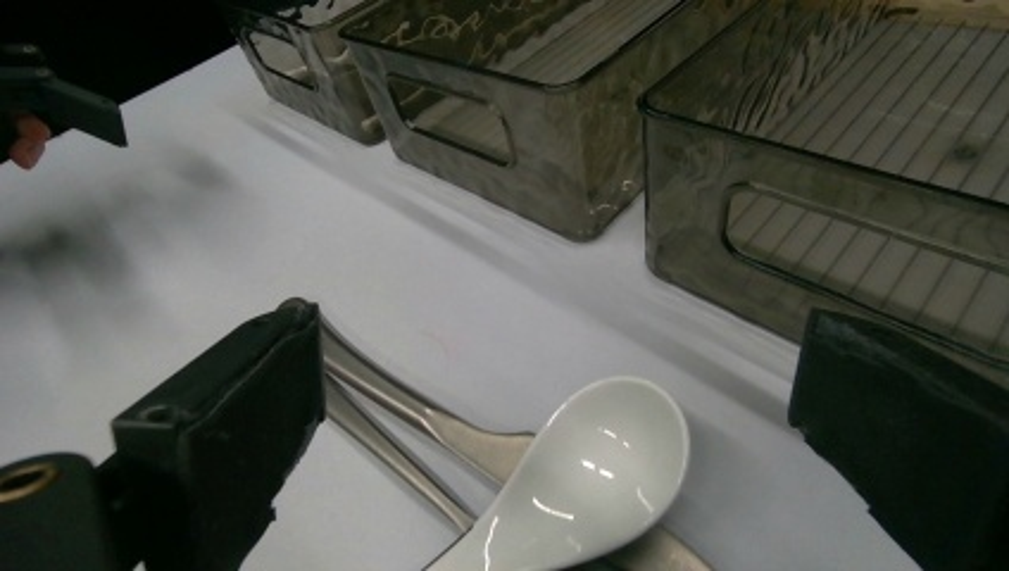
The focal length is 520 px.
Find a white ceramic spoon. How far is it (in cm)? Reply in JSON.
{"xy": [591, 488], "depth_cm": 14.4}
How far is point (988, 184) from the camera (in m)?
0.205
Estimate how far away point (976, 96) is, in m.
0.239
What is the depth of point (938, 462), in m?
0.063
